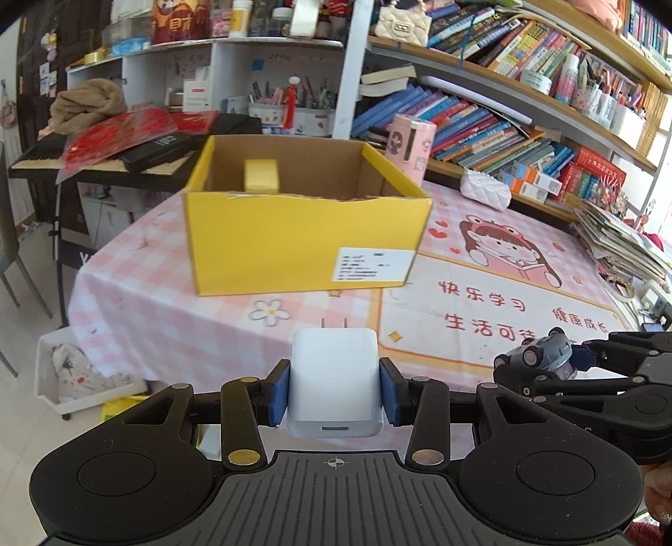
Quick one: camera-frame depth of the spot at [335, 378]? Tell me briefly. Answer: Maybe 12.8 cm.
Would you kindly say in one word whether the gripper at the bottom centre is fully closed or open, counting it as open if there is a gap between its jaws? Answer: Open
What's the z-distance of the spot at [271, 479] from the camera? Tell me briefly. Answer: About 5.3 cm from the camera.
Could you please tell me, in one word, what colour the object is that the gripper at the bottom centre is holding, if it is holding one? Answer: White
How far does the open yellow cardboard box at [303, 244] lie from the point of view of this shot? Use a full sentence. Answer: The camera is 29.3 cm from the open yellow cardboard box at [303, 244].
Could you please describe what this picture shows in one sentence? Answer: A black gripper holds a white rounded block in front of a table with a pink checked cloth and an open yellow box, while another gripper holds a small toy car on the right and shelves of books stand behind.
